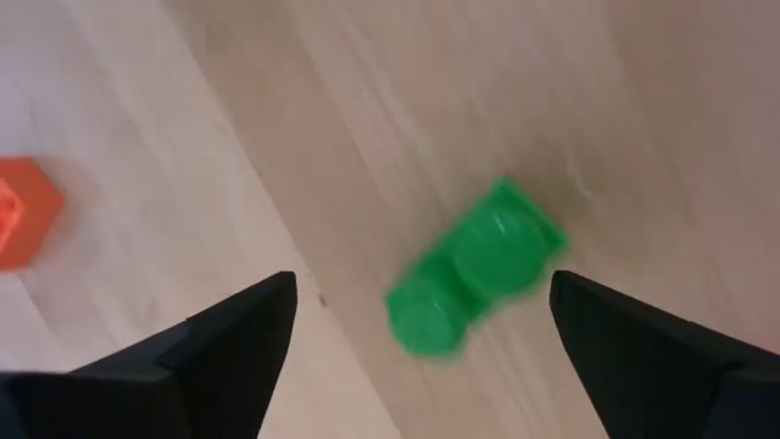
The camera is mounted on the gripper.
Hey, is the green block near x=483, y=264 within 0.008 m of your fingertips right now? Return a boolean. False
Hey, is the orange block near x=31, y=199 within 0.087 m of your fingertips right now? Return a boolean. False
